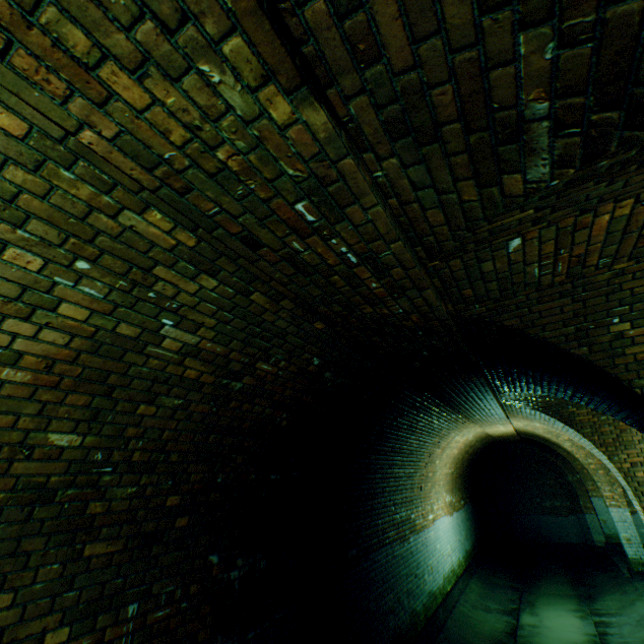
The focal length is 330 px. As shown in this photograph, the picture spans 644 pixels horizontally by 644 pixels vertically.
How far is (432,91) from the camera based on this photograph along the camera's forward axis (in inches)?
44.7

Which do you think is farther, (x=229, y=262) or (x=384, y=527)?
(x=384, y=527)

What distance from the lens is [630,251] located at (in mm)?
2231

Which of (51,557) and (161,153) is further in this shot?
(51,557)

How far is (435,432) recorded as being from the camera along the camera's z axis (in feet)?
26.9

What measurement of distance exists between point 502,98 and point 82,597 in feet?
12.0

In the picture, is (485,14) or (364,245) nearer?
(485,14)

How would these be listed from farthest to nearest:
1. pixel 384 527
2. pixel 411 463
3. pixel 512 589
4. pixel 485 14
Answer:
1. pixel 512 589
2. pixel 411 463
3. pixel 384 527
4. pixel 485 14

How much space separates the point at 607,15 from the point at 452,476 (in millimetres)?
13774

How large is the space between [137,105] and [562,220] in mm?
2195

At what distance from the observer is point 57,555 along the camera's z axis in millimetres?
2144

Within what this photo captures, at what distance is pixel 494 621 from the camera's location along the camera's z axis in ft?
27.1

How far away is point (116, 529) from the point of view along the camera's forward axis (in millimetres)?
2447

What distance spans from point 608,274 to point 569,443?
438 inches

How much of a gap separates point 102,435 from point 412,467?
7565 mm

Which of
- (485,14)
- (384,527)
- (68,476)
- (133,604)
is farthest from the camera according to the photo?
(384,527)

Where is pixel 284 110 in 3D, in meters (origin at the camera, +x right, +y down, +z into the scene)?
(-0.13, -0.74, 1.14)

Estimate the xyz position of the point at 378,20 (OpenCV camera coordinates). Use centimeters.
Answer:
(17, -91, 97)

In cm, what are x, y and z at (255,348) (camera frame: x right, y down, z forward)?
(-57, 23, 278)

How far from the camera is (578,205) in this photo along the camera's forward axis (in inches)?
69.5

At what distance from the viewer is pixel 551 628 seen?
26.4 feet

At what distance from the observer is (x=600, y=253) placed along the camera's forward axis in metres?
2.23

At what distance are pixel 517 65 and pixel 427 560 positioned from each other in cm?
1004
